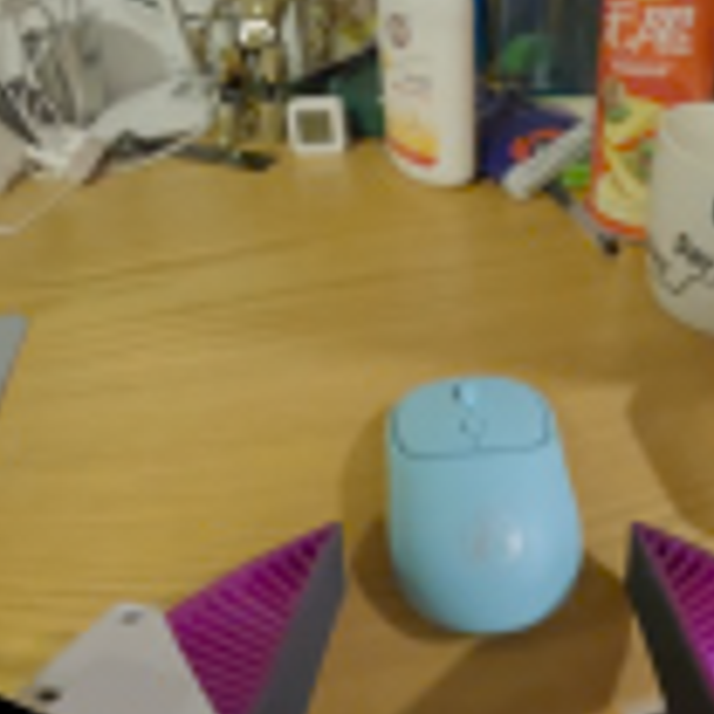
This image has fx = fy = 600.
Tell me which of the spot at pixel (181, 573) and the spot at pixel (586, 216) is more distant from the lens. Answer: spot at pixel (586, 216)
Which of the two, the spot at pixel (229, 236) or the spot at pixel (291, 614), is further from the camera? Answer: spot at pixel (229, 236)
Estimate the distance from the camera to the spot at pixel (477, 607). Use inches. Digits only. Answer: 6.7
Could you estimate how far the spot at pixel (408, 78) is from the camera in inches? Digits only. Answer: 13.4
